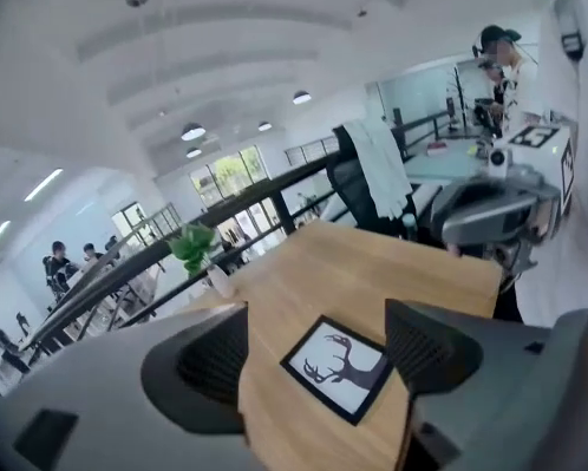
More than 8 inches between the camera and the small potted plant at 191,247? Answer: Yes
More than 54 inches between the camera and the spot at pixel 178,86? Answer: Yes
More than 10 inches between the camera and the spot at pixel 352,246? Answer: Yes
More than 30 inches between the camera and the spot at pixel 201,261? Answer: No
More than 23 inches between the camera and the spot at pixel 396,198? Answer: Yes
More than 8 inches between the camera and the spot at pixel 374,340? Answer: Yes
